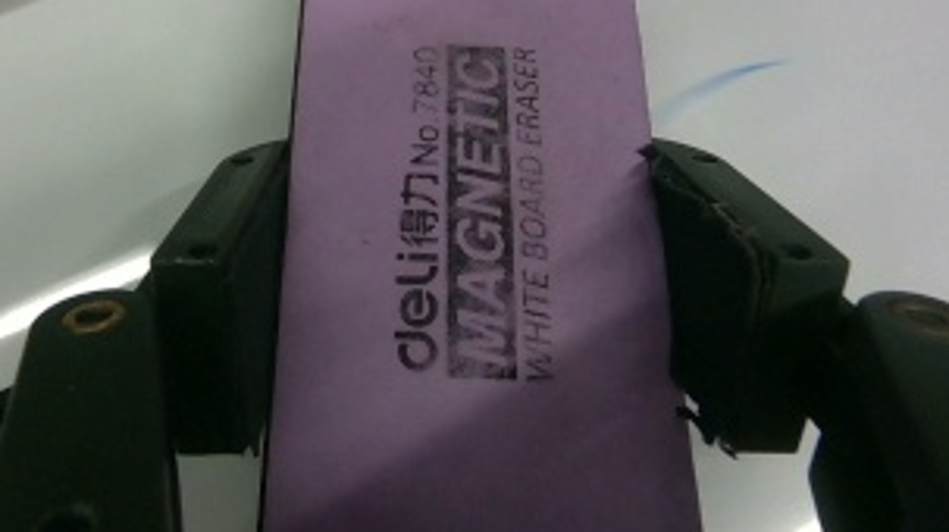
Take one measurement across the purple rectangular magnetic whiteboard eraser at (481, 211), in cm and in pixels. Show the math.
Actual span ≈ 4.5 cm
Opposite edges: (289, 211), (653, 211)
Span in pixels = 653 - 289 = 364 px
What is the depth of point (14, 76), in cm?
12.6
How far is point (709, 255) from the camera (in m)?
0.073
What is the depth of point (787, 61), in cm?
13.3
